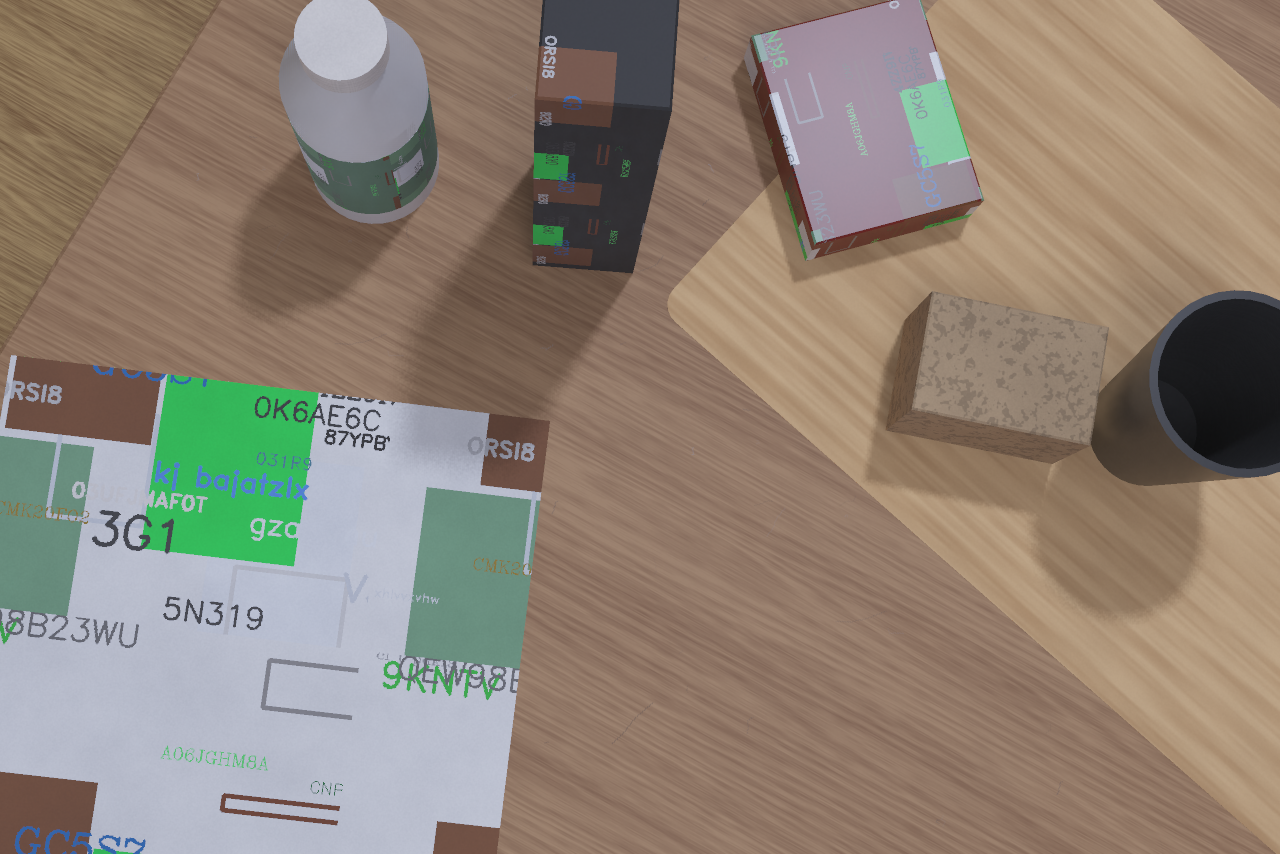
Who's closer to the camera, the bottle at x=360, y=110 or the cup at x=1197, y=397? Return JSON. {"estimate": "bottle"}
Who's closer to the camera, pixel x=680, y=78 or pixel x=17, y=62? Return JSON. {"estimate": "pixel x=680, y=78"}
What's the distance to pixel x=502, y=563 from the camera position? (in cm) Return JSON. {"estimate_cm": 74.0}
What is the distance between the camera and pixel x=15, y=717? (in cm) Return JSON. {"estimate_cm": 72.1}
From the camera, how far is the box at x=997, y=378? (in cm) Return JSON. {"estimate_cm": 70.7}
